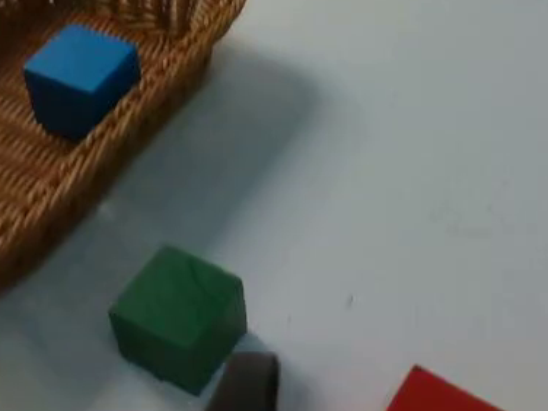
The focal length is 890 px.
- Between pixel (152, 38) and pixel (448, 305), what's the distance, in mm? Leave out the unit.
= 292
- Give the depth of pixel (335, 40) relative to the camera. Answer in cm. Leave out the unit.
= 64.5
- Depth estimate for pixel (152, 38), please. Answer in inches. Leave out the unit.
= 25.1
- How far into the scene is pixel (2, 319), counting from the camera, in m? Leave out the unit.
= 0.493
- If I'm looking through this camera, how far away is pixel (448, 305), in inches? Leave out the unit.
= 19.6
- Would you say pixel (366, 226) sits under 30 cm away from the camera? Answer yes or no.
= no
